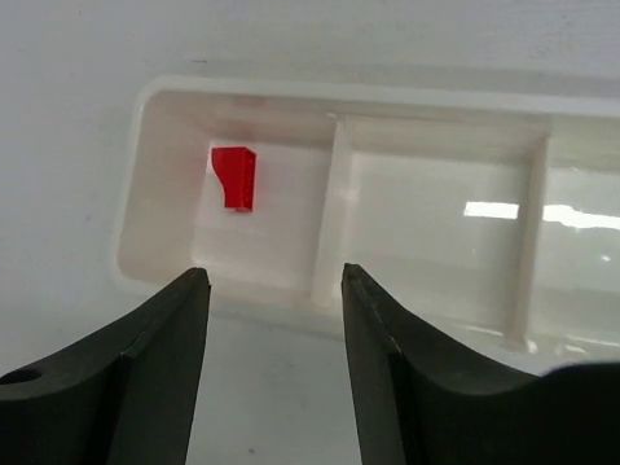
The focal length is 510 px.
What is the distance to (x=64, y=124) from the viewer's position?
31.3 cm

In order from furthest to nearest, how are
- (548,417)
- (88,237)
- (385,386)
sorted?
(88,237), (385,386), (548,417)

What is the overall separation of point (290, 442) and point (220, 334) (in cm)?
6.5

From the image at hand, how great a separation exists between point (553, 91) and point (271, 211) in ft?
0.491

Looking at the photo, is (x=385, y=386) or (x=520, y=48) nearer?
(x=385, y=386)

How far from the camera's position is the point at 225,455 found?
270 millimetres

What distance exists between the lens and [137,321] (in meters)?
0.101

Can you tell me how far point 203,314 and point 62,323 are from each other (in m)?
0.196

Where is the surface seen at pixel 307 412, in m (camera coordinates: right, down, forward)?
(-0.002, 0.090, 0.261)

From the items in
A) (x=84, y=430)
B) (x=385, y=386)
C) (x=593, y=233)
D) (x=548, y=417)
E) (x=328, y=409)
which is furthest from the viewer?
(x=328, y=409)

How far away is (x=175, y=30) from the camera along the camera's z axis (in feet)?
0.977

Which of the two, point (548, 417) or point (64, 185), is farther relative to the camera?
point (64, 185)

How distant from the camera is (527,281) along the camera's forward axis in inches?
9.11

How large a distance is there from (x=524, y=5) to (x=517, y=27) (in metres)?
0.012

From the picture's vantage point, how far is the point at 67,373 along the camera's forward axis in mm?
75

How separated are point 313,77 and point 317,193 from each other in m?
0.064

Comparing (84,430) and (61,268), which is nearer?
(84,430)

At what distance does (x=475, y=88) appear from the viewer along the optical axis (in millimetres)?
252

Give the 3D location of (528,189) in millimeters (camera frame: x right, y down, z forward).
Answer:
(101, -20, 238)

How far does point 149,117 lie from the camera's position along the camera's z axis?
23.0cm

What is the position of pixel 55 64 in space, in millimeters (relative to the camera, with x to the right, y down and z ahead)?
(-165, -109, 319)

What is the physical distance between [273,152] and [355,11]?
3.46 inches

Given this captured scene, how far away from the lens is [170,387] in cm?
10.8
